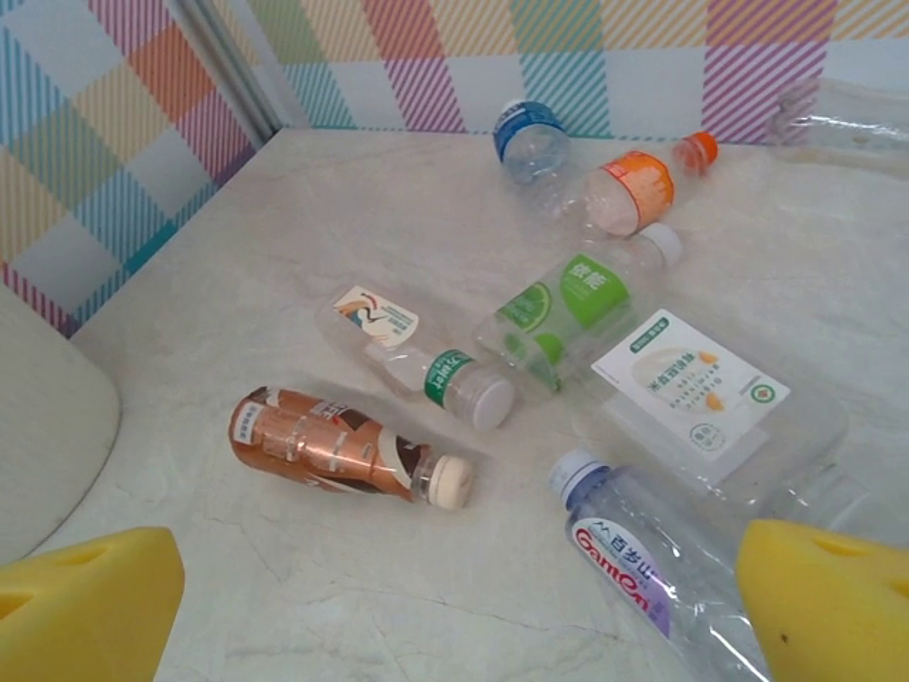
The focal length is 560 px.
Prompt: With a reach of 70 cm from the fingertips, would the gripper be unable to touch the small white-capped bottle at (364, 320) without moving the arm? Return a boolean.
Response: false

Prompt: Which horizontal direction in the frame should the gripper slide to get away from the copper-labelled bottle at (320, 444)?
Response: right

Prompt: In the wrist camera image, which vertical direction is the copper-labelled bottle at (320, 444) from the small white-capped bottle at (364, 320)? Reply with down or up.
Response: down

